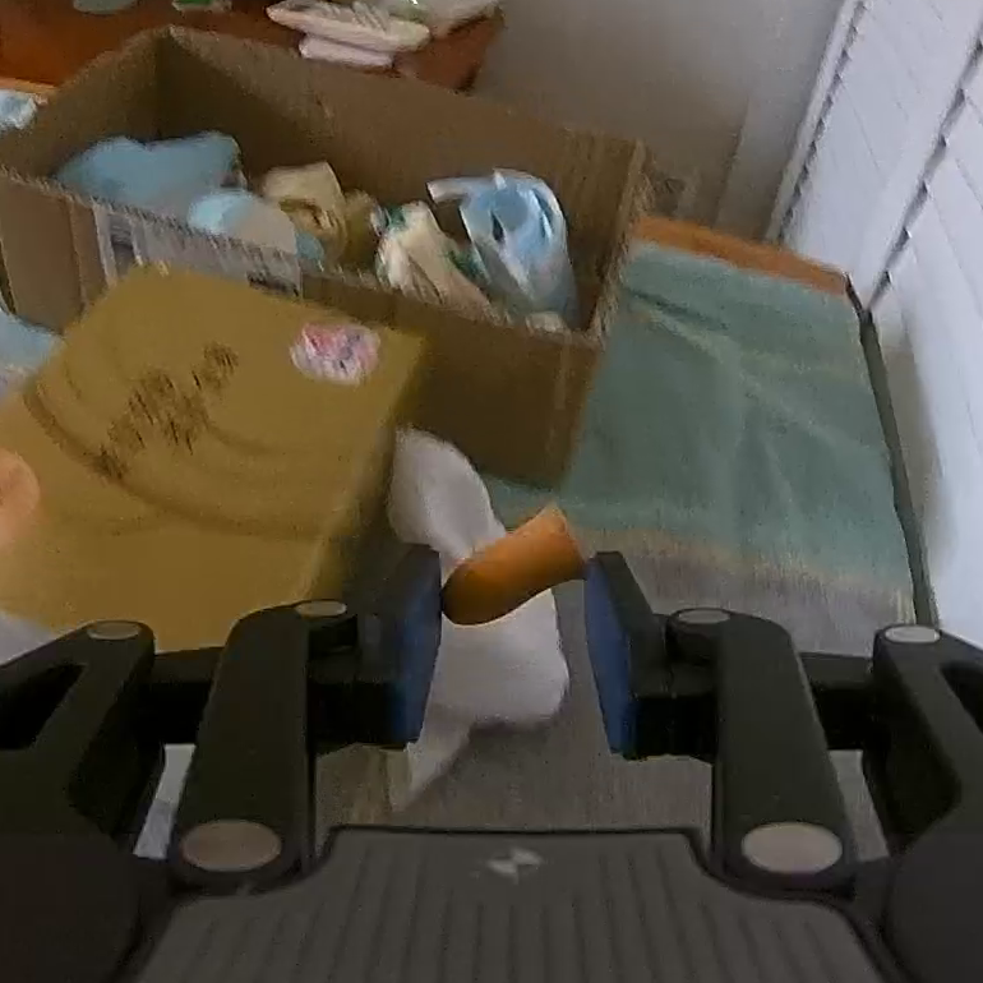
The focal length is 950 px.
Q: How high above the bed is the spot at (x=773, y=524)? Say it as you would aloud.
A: zero centimetres
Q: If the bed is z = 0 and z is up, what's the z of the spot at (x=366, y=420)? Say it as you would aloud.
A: six centimetres
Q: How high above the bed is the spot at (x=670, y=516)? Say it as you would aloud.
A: zero centimetres
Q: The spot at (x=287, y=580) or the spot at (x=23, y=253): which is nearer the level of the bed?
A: the spot at (x=23, y=253)
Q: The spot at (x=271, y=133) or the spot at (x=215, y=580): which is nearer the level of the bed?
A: the spot at (x=271, y=133)
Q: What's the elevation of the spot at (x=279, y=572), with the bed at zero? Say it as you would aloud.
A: six centimetres
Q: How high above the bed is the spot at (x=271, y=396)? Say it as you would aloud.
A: six centimetres
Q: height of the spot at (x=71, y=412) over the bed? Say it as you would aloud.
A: six centimetres
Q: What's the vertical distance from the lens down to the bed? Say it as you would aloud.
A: twenty-one centimetres
